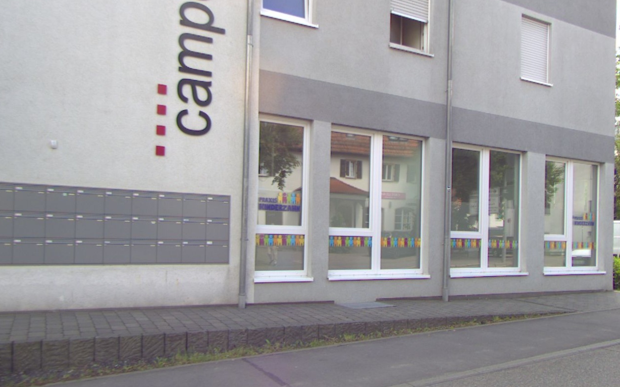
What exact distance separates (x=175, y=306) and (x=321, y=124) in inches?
150

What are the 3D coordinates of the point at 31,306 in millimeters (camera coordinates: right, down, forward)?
(-3649, 1424, 6139)

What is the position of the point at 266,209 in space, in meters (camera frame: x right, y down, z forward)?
(-0.74, 0.25, 8.14)

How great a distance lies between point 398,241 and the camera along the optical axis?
31.1 ft

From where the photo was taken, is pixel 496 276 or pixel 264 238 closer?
pixel 264 238

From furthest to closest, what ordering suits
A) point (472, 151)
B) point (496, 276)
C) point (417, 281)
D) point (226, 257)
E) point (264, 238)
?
point (472, 151), point (496, 276), point (417, 281), point (264, 238), point (226, 257)

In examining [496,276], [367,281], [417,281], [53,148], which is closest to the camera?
[53,148]

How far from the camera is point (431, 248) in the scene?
31.8ft

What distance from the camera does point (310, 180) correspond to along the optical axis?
27.5 ft

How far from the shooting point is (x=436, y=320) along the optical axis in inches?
300

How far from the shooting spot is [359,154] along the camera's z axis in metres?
10.9

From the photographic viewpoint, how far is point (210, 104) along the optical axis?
24.8ft

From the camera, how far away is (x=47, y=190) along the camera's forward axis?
6.30 m

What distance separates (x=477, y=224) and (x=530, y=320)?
116 inches

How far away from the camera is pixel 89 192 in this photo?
6558 millimetres

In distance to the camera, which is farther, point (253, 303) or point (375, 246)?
point (375, 246)

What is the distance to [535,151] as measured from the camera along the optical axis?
1137cm

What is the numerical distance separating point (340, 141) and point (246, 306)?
4650 millimetres

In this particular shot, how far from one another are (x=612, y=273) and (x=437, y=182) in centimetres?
655

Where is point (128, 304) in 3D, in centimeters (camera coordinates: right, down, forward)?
(-260, 153, 677)

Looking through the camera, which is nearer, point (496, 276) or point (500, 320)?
point (500, 320)

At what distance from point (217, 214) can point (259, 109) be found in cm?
180

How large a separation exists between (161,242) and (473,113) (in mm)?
6955
